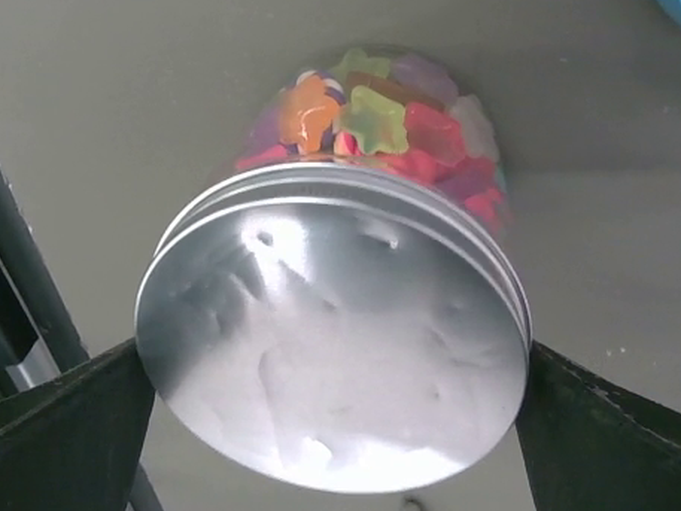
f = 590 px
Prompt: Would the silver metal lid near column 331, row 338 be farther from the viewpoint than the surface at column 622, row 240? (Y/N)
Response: N

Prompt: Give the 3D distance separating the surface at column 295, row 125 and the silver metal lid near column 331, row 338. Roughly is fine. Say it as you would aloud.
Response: three inches

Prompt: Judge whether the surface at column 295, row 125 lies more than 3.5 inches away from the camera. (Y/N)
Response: Y

